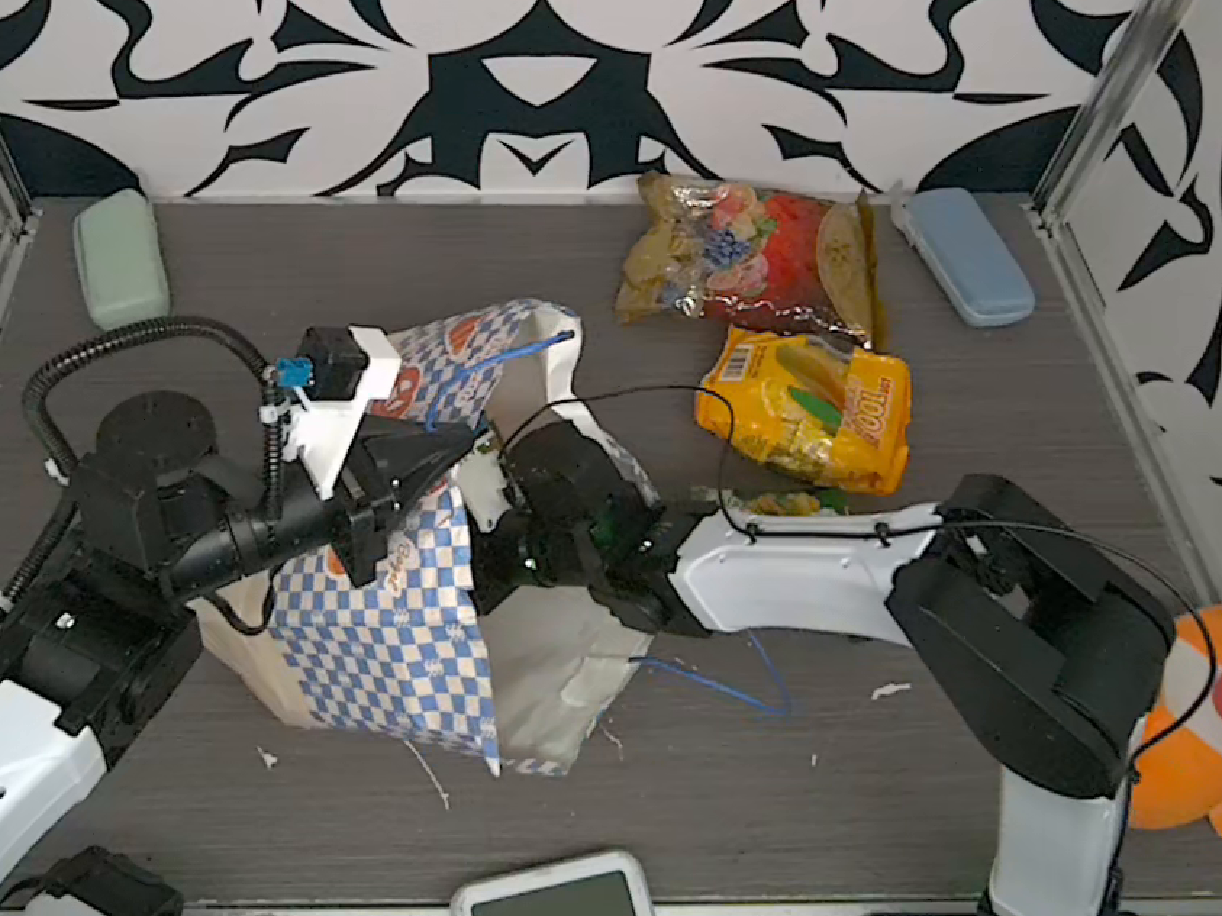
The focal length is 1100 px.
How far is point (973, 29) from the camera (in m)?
1.118
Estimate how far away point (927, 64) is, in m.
1.148
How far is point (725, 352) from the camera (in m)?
1.051
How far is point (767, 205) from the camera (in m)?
1.143
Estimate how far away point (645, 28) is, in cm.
111.6
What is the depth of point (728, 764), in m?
0.850
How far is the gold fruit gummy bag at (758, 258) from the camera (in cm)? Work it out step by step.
Opposite edges: (633, 244), (882, 271)
Physical size ≈ 25.2 cm
Apparent size = √((882 − 633)² + (271 − 244)²) = 250 px
Distance = focal length × physical size / apparent size = 1100 × 25.2 / 250 = 110.9 cm
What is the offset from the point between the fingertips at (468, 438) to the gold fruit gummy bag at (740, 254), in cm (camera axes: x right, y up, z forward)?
26.6, 13.7, 43.7
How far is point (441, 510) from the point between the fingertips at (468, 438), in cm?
4.7
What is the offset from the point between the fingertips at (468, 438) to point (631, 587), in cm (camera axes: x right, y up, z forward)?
10.3, -9.8, 2.6
